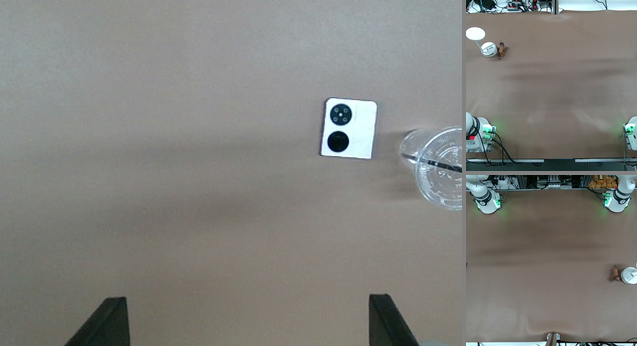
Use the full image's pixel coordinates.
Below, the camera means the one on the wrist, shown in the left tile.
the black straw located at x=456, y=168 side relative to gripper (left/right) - right
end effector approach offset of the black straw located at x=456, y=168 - 31.2 centimeters
